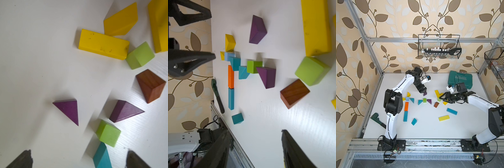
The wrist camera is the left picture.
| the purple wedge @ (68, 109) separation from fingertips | 100 millimeters |
